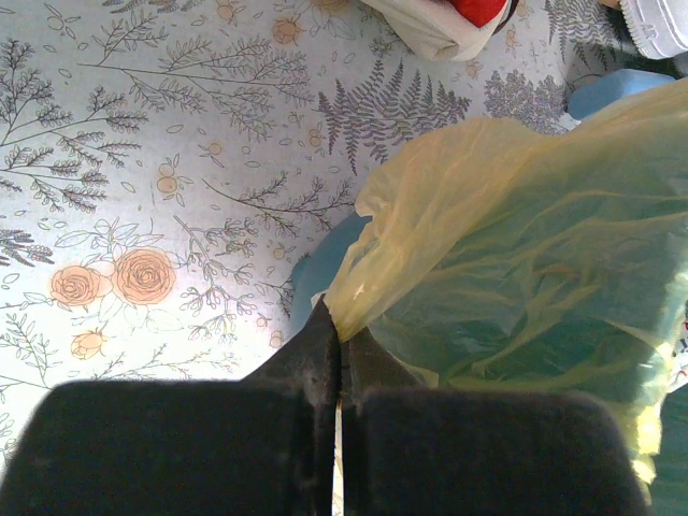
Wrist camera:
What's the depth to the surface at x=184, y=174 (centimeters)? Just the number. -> 29.5
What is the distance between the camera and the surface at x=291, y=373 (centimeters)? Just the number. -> 8.3
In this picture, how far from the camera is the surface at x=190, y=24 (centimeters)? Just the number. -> 28.9
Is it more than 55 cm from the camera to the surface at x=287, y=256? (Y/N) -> N
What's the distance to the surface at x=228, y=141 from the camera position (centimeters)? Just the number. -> 30.6
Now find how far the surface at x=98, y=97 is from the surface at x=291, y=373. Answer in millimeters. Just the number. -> 271
